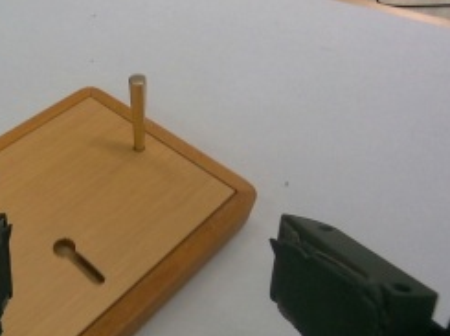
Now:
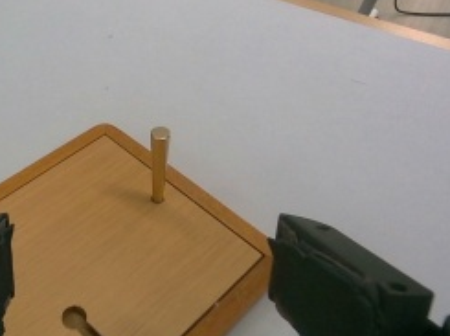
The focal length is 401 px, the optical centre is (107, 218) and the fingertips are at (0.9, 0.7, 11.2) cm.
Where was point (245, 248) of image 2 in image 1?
[219, 186]
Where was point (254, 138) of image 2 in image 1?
[229, 99]
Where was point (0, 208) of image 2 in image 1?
out of view
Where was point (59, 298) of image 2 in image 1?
[50, 232]
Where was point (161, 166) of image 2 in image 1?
[140, 116]
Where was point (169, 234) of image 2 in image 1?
[150, 176]
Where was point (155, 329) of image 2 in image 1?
[137, 255]
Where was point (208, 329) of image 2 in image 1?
[186, 253]
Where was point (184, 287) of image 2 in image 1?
[164, 219]
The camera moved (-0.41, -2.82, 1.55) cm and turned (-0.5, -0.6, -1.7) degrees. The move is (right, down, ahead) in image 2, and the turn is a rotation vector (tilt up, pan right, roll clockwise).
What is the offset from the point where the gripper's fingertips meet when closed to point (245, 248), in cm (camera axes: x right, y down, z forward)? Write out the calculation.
Match in image 1: (219, 186)
Lens distortion: small
Without the rotation = (219, 186) rotated by (0.5, 0.6, 1.7) degrees = (225, 186)
Shift in y = 186 − 248 = -62 px
Pixels from centre = 186 − 218 = -32 px
Depth = (focal length × move down − pixels from centre × move ahead) ÷ shift = (401 × (-2.82) − (-32) × 1.55) ÷ (-62) = (-1130.82 − (-49.6)) ÷ (-62) = -1081.22 ÷ (-62) = 17.4 cm
Right of the camera = (x − centre x) × depth ÷ focal length = (245 − 107) × 17.4 ÷ 401 = 6.0 cm
Down from the camera = (y − centre y) × depth ÷ focal length = (248 − 218) × 17.4 ÷ 401 = 1.3 cm
Offset = (right, down, depth) − fingertips = (6.0, 1.3, 17.4) − (0.9, 0.7, 11.2) = (5.1, 0.6, 6.2) cm
Between the fingers? no
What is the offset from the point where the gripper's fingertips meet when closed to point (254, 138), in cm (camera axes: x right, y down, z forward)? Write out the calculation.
Match in image 1: (229, 99)
Lens distortion: small
Without the rotation = (229, 99) rotated by (0.5, 0.6, 1.7) degrees = (237, 99)
Shift in y = 99 − 138 = -39 px
Pixels from centre = 99 − 218 = -119 px
Depth = (focal length × move down − pixels from centre × move ahead) ÷ shift = (401 × (-2.82) − (-119) × 1.55) ÷ (-39) = (-1130.82 − (-184.45)) ÷ (-39) = -946.37 ÷ (-39) = 24.3 cm
Right of the camera = (x − centre x) × depth ÷ focal length = (254 − 107) × 24.3 ÷ 401 = 8.9 cm
Down from the camera = (y − centre y) × depth ÷ focal length = (138 − 218) × 24.3 ÷ 401 = -4.8 cm
Offset = (right, down, depth) − fingertips = (8.9, -4.8, 24.3) − (0.9, 0.7, 11.2) = (8.0, -5.5, 13.1) cm
Between the fingers? no
